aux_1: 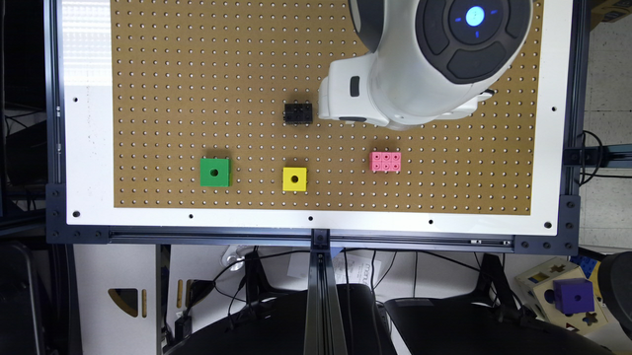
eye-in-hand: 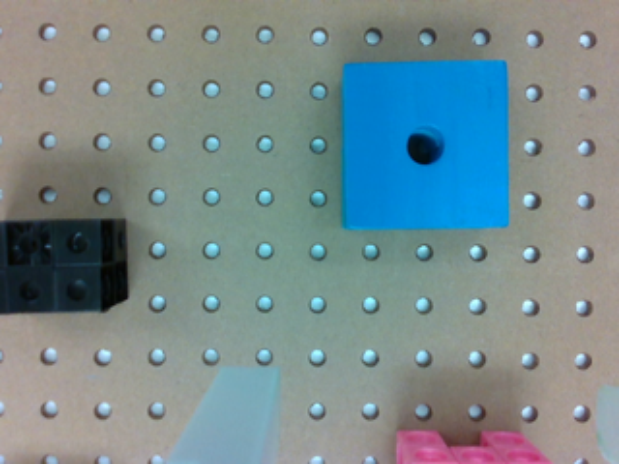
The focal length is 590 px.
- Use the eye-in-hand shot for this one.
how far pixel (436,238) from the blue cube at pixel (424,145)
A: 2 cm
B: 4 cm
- B
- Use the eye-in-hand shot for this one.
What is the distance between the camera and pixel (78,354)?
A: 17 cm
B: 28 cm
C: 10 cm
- B
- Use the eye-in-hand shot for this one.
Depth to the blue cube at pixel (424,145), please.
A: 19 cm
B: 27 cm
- B
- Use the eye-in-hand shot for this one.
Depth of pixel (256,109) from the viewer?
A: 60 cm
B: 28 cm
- B
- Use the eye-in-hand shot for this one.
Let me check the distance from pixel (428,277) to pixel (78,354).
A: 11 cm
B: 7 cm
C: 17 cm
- C
